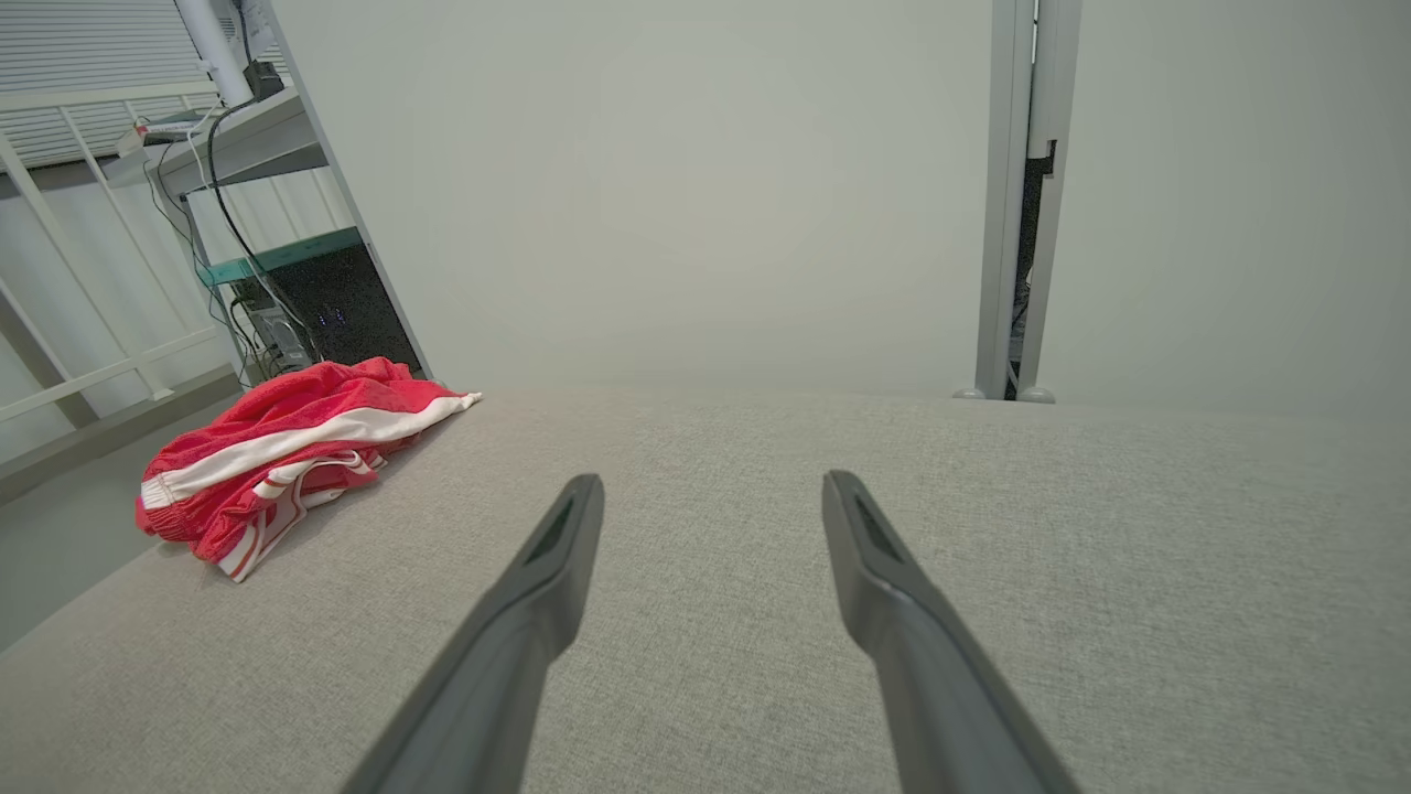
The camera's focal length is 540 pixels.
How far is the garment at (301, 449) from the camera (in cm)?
38.6
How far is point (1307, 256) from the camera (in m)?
0.447
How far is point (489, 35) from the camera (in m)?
0.655
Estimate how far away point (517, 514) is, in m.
0.340
